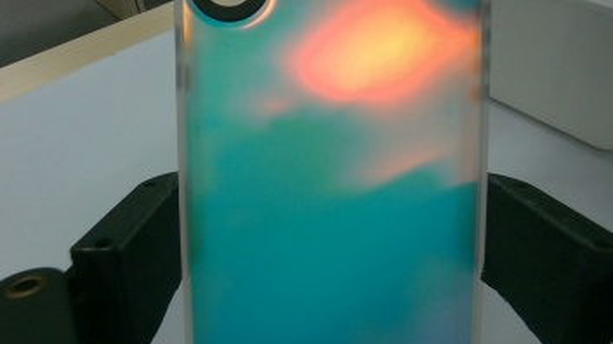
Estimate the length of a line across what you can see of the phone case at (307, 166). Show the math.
Physical size ≈ 6.1 cm
Edge pixels: (179, 166), (480, 166)
Size in the image = 480 - 179 = 301 px
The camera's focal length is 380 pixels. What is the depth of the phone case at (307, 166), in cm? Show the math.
Depth = focal length * physical size / size in the image = 380 * 6.1 / 301 = 7.7 cm
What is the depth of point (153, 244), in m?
0.075
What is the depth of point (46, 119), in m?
0.299
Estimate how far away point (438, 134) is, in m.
0.075
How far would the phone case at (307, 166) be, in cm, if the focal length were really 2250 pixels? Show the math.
Depth = focal length * physical size / size in the image = 2250 * 6.1 / 301 = 45.6 cm
